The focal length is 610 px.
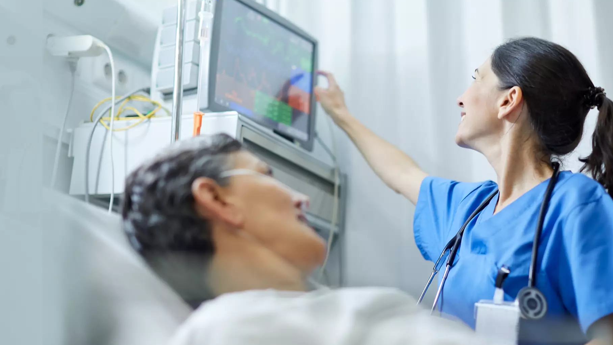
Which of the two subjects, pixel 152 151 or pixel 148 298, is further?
pixel 152 151

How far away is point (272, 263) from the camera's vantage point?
0.63 metres

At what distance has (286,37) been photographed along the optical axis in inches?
62.4

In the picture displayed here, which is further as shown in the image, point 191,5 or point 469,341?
point 191,5

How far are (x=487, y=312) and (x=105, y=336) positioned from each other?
517 mm

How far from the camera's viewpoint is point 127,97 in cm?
135

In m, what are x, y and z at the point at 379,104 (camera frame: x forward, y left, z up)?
(1.69, -0.20, 0.19)

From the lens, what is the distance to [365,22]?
1.75 m

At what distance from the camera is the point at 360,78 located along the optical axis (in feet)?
5.66

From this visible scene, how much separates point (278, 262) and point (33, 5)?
1.14 ft

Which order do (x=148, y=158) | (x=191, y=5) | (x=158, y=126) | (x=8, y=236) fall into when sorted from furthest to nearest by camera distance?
1. (x=191, y=5)
2. (x=158, y=126)
3. (x=148, y=158)
4. (x=8, y=236)

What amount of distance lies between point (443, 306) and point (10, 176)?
2.43 feet

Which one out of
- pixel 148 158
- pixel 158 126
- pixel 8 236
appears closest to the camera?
pixel 8 236

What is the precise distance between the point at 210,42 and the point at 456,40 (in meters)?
0.70

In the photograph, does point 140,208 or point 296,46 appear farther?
point 296,46

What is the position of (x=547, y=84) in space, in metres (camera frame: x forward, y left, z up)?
(1.17, -0.46, 0.17)

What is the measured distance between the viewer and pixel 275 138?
127cm

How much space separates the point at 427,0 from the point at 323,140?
1.60 feet

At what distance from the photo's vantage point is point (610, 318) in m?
0.93

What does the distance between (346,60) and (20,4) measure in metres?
1.24

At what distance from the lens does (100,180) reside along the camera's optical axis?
80 centimetres

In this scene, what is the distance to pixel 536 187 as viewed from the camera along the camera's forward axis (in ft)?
3.65

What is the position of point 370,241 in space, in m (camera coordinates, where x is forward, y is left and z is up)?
(1.39, -0.14, -0.16)
